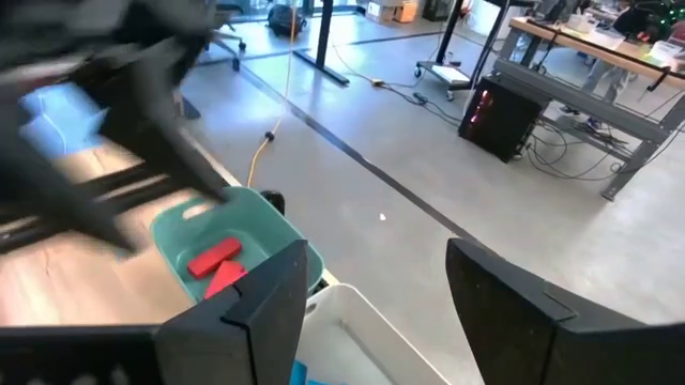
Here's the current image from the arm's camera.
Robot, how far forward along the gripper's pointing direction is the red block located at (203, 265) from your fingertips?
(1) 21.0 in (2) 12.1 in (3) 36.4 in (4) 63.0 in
(2)
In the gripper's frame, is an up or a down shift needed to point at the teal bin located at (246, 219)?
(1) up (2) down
(2)
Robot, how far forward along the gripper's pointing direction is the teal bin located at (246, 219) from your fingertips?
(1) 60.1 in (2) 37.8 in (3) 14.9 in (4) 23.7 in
(3)
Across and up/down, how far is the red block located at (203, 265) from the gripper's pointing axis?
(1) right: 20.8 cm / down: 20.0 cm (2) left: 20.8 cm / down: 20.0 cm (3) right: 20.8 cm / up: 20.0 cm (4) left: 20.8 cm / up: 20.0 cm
(2)
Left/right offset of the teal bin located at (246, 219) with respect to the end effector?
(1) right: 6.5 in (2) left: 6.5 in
(2)
